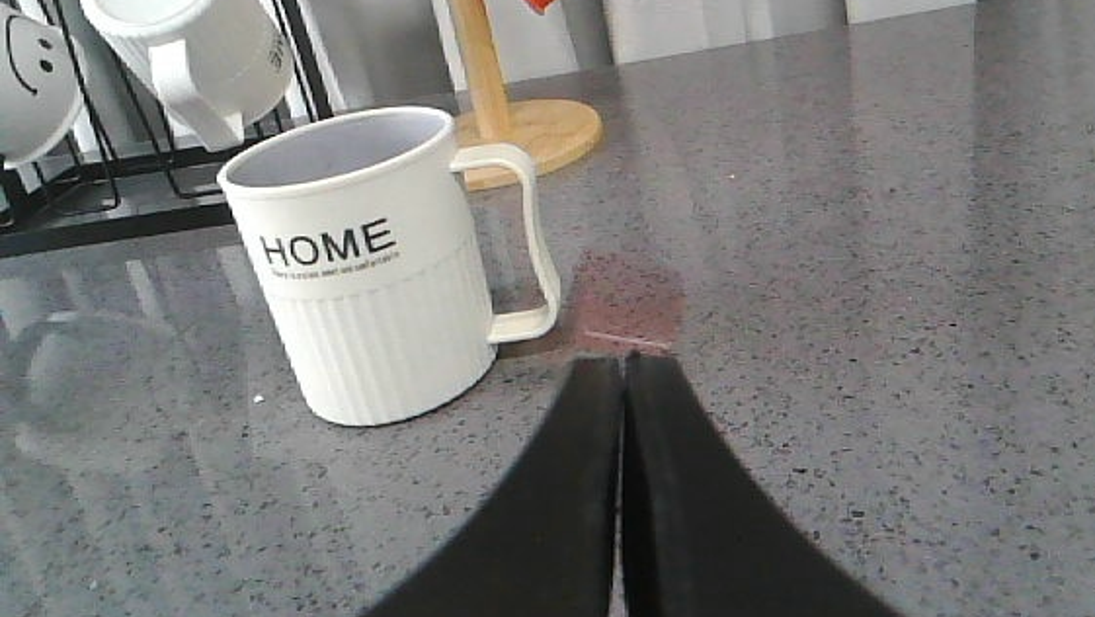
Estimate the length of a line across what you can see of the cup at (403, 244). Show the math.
Real size ≈ 11.8 cm
Edges: (353, 114), (462, 392)
Size in the image = √((462 - 353)² + (392 - 114)²) = 299 px
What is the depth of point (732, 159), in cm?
53.2
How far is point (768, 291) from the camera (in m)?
0.39
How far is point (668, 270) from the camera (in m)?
0.42
